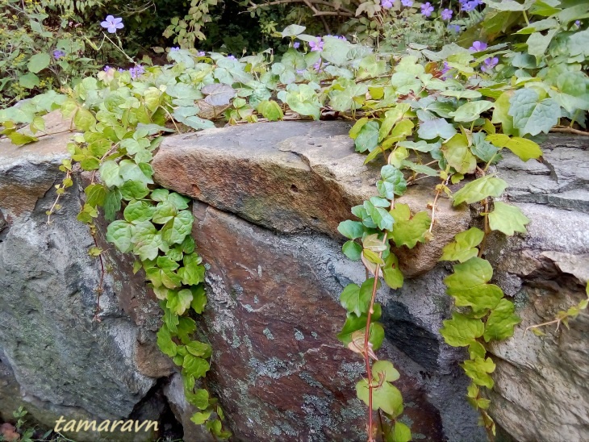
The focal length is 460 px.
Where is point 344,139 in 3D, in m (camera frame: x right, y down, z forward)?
(0.10, -0.17, 0.96)

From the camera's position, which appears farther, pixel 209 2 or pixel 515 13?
pixel 209 2

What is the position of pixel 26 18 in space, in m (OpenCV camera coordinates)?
(-1.71, -1.29, 2.91)

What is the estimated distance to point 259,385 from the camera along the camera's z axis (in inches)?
43.6

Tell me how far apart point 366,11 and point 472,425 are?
7.98ft

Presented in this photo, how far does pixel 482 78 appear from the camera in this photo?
999 millimetres

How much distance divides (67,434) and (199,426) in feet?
1.81

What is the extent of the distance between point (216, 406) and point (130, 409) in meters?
0.40

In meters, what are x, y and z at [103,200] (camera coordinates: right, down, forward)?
(-0.43, -0.05, 1.04)

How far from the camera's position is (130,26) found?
3.67 meters

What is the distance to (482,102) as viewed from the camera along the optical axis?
0.80 m

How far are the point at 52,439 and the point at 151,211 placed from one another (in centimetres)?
110

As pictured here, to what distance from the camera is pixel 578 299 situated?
632mm

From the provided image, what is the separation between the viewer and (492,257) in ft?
2.40

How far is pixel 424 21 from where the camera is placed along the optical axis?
2180 millimetres

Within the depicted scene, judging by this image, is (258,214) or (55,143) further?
(55,143)

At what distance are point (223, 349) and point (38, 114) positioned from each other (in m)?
0.89

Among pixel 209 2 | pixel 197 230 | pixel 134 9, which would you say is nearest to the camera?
pixel 197 230

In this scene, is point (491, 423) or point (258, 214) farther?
point (258, 214)

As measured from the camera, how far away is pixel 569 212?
684mm

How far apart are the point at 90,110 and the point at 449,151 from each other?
1.00 meters

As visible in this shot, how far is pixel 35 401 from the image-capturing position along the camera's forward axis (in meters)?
1.57

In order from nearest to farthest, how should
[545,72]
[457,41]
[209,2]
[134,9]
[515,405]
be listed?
[515,405], [545,72], [457,41], [209,2], [134,9]
